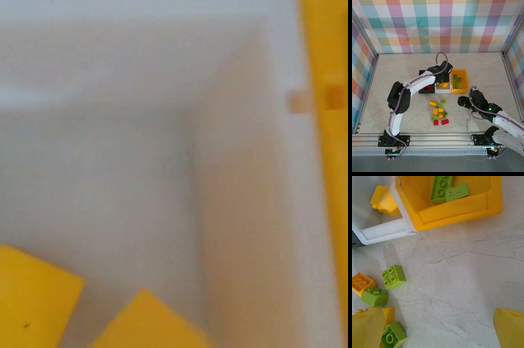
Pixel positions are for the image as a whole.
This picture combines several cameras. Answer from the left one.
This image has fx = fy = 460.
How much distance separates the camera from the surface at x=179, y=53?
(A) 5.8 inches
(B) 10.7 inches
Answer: A
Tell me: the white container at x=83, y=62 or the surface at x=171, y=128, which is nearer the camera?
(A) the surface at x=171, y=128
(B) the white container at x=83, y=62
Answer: B
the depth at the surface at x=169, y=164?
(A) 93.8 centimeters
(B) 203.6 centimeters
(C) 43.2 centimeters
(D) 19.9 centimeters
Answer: D
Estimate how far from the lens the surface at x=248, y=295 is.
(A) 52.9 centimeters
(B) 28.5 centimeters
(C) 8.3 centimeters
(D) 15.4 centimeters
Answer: D
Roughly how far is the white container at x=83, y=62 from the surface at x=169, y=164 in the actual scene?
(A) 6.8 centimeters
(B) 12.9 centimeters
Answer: A
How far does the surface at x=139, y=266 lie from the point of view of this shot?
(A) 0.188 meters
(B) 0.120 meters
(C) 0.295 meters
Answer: A
